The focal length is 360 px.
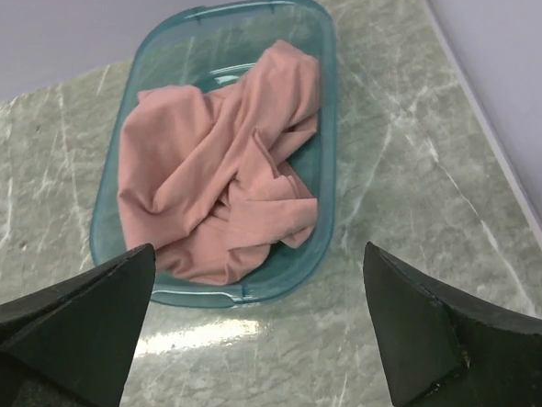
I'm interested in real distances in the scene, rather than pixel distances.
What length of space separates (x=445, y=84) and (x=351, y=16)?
0.557ft

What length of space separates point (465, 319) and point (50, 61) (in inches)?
26.81

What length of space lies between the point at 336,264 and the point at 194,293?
15.2 centimetres

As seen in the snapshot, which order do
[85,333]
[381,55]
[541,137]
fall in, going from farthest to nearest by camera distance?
1. [381,55]
2. [541,137]
3. [85,333]

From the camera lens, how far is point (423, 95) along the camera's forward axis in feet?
1.434

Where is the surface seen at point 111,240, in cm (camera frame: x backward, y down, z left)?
(-36.9, 3.8, 16.4)

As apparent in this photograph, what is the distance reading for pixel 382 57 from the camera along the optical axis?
471 mm

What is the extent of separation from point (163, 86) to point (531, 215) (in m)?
0.454

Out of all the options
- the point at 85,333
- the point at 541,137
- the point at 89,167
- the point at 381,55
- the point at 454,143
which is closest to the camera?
the point at 85,333

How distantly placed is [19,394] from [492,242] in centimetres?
39.5

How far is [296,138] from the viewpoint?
0.427 metres

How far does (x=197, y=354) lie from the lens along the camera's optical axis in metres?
0.381

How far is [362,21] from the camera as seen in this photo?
1.646 ft

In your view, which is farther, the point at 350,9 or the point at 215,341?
the point at 350,9

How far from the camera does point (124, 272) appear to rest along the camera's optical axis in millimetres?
119

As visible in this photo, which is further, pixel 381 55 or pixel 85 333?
pixel 381 55

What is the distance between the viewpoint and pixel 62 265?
18.22 inches

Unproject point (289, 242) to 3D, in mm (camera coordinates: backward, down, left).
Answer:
(-361, 39, -19)

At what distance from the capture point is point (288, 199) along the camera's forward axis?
13.07 inches

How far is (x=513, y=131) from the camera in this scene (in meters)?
0.385

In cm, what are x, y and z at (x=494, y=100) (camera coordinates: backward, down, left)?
(-40.6, -11.6, -25.3)

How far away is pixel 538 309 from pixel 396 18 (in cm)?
39.1

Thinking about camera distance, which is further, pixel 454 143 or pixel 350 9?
pixel 350 9
